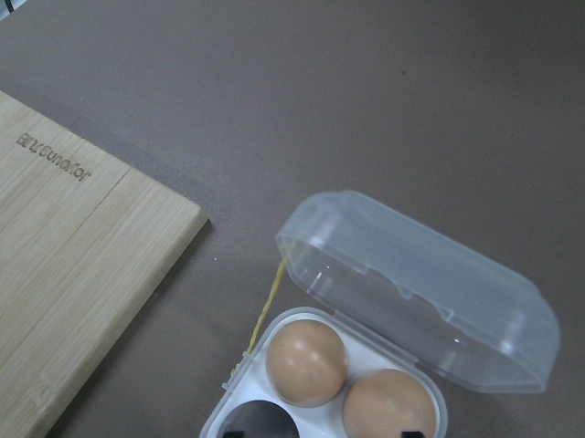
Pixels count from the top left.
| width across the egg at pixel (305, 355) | 1.6 inches |
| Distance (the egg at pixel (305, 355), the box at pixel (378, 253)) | 3.5 inches |
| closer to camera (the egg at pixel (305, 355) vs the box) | the box |
